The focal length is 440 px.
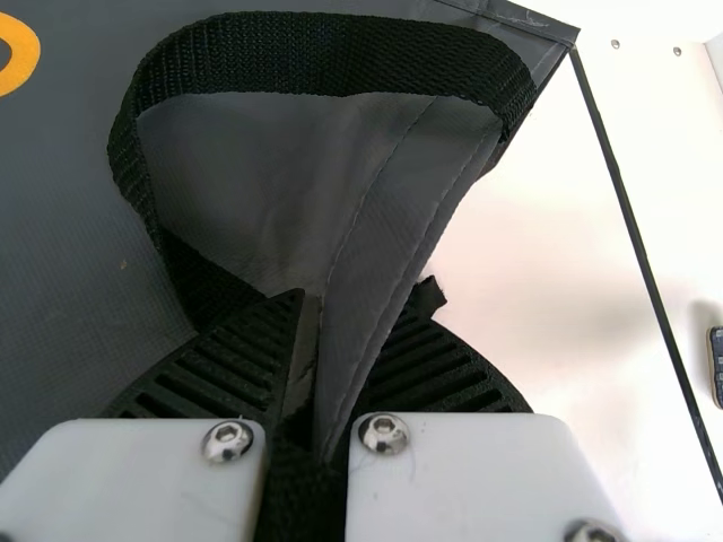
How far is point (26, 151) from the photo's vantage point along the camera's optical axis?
0.201 meters

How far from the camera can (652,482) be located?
1.365ft

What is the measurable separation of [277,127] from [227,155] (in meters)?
0.031

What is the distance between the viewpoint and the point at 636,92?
0.552 m

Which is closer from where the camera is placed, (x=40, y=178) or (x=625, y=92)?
(x=40, y=178)

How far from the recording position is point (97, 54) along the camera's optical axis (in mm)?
221

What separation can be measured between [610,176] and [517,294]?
0.688 feet

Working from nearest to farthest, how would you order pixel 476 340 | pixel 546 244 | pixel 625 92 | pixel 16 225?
pixel 16 225 < pixel 476 340 < pixel 546 244 < pixel 625 92

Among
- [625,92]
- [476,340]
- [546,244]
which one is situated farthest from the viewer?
[625,92]

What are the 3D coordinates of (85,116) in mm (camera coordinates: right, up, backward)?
(-134, 71, -211)

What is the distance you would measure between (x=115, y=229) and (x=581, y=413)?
40.0 cm

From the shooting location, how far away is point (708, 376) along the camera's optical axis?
48.5 cm

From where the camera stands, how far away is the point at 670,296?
48.9 centimetres

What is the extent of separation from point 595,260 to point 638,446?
0.603 ft

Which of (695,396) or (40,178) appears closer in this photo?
(40,178)

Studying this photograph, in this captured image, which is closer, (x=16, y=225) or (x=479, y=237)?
(x=16, y=225)

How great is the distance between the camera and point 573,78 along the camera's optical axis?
50.5 cm

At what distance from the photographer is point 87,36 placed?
22.2 centimetres

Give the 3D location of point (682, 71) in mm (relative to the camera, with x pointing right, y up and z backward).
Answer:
(450, 269, -610)

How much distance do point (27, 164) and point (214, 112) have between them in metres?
0.088

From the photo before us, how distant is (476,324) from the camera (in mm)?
372

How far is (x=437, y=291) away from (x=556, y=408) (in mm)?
155

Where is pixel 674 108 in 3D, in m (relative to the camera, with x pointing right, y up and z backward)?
(0.418, 0.207, -0.581)
